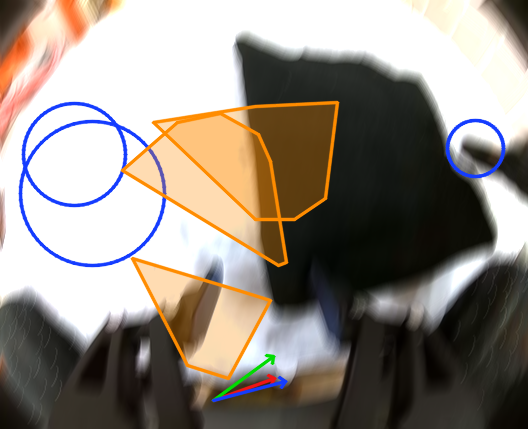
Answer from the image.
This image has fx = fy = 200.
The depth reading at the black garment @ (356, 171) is 12.9 cm.
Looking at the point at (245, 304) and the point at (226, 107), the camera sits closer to the point at (245, 304).
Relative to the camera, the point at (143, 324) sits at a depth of 6.9 cm.
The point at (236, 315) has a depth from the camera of 12.8 cm.
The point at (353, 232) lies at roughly 12.5 cm from the camera.
